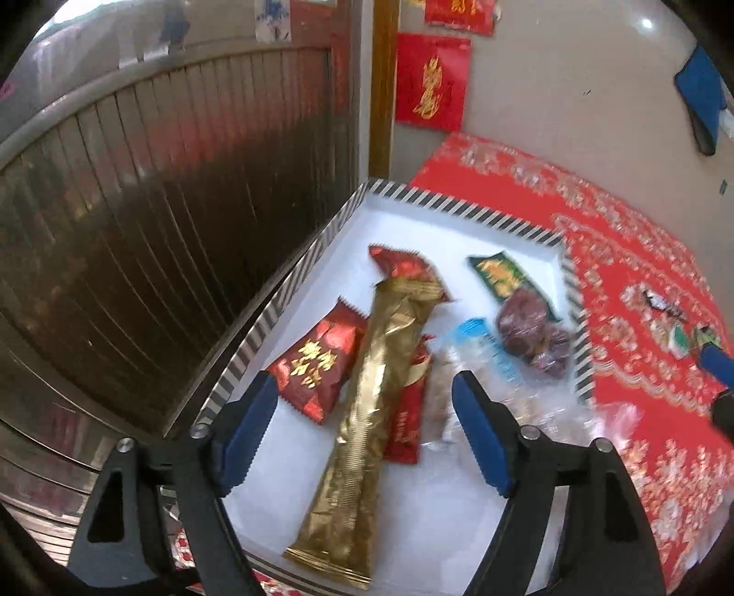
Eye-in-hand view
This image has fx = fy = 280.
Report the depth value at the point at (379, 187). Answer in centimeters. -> 27.9 centimeters
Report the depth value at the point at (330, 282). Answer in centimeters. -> 23.1 centimeters
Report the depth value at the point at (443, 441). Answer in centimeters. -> 15.0 centimeters
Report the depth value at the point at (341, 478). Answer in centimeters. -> 11.3 centimeters
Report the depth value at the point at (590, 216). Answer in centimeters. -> 36.1 centimeters
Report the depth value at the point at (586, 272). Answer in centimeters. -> 26.2 centimeters
